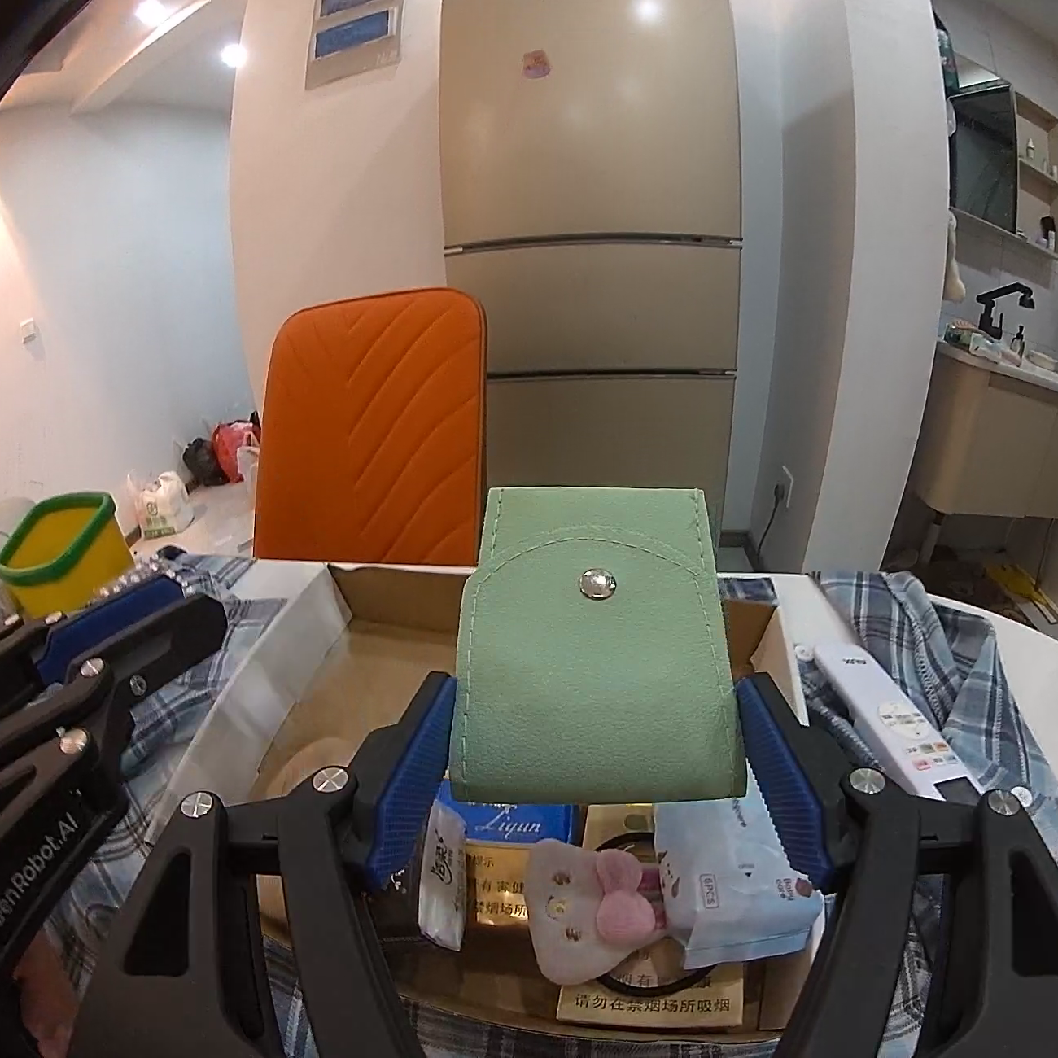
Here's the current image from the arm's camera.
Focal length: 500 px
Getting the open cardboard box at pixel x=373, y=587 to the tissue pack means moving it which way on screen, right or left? Right.
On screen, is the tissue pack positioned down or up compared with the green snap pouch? Down.
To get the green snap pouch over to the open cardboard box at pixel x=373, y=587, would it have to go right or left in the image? Left.
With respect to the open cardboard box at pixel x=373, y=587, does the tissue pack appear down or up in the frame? Down.
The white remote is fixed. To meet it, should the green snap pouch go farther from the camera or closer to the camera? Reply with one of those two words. Farther.
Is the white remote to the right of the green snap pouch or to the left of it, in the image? Right.
